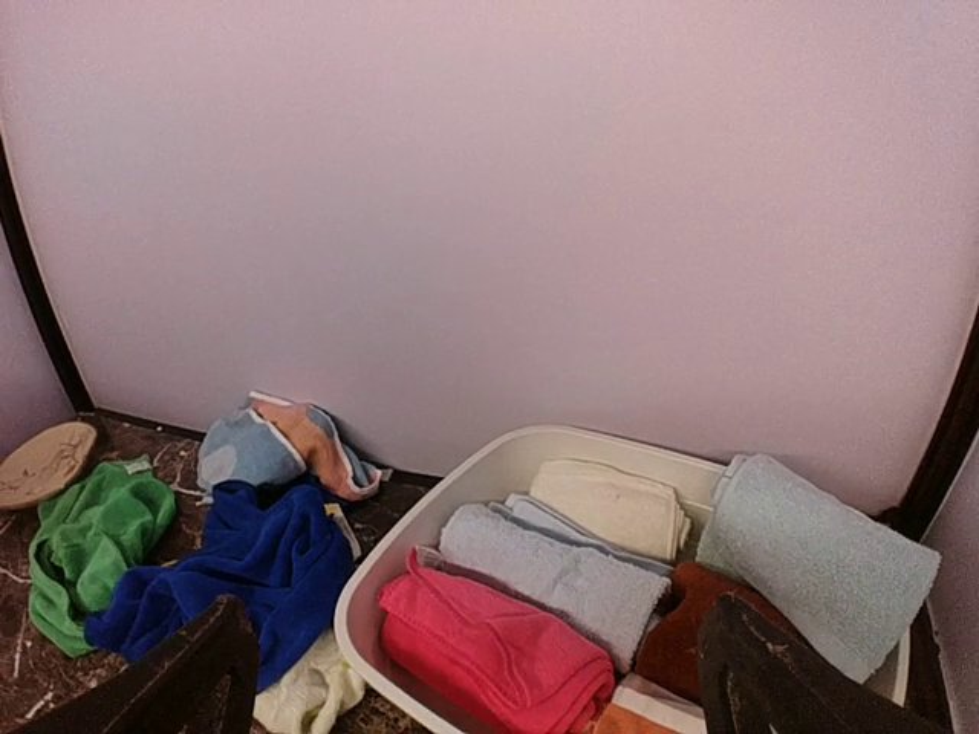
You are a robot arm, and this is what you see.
**Question:** After turning this image 90 degrees to the left, is the royal blue towel at (283, 558) in the top or bottom half?
**Answer:** Bottom

**Question:** Which side should I shove the royal blue towel at (283, 558) from, left or right, so it slides out of the frame across the more distant side edge?
**Answer:** Left

